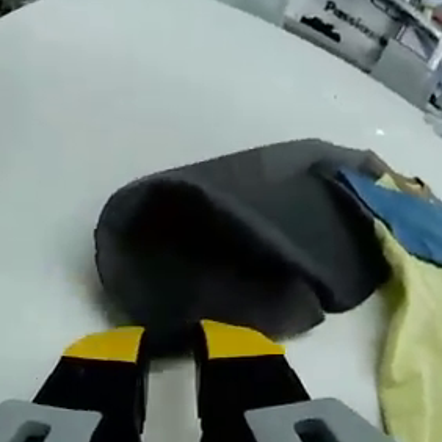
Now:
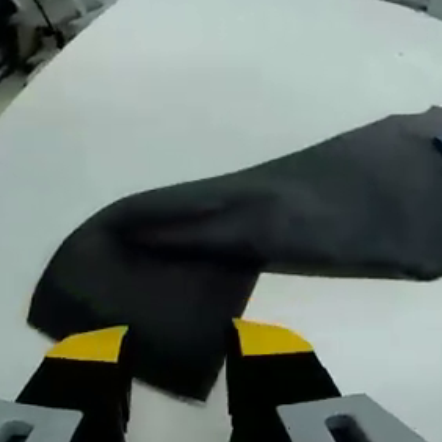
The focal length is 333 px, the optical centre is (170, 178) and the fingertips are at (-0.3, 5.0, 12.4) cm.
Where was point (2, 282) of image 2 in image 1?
out of view
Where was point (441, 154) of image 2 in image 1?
[350, 190]
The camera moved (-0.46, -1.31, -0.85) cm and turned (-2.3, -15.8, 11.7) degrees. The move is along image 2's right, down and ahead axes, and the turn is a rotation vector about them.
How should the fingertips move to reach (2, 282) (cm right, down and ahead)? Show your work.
Match in image 1: out of view, so can't triangulate
Depth by eye ~ 15.4 cm
Right of the camera ~ -8.9 cm
Down from the camera ~ 5.6 cm
Offset = (right, down, depth) - fingertips = (-8.9, 5.6, 15.4) - (-0.3, 5.0, 12.4) = (-8.6, 0.6, 3.0) cm
Between the fingers? no
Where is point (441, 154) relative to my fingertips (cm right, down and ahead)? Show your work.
Match in image 1: (350, 190)
Lens distortion: too large to triangulate
Depth by eye ~ 21.7 cm
Right of the camera ~ 23.4 cm
Down from the camera ~ -2.0 cm
Offset = (right, down, depth) - fingertips = (23.4, -2.0, 21.7) - (-0.3, 5.0, 12.4) = (23.7, -7.0, 9.3) cm
Between the fingers? no
